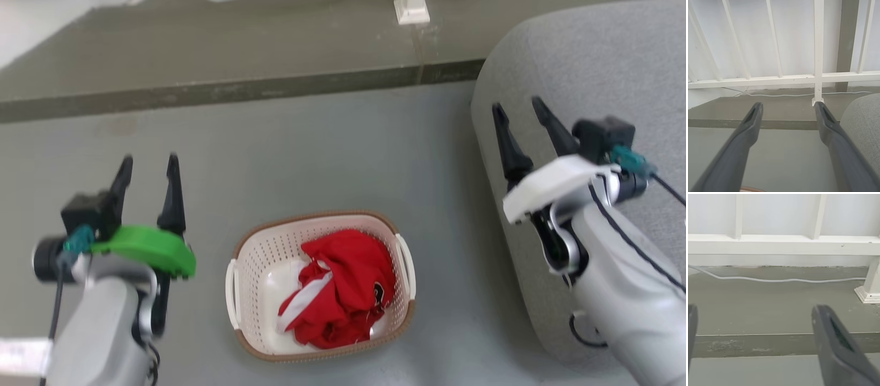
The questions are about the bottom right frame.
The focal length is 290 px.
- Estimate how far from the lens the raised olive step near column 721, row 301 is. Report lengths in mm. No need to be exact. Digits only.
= 803
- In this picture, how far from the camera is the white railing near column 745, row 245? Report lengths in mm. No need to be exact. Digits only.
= 710
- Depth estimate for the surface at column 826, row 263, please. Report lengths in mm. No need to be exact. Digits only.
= 1046
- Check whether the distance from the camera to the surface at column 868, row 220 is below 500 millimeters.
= nope
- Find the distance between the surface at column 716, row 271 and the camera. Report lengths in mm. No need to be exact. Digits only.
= 936
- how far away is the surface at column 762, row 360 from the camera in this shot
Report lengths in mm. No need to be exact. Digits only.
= 734
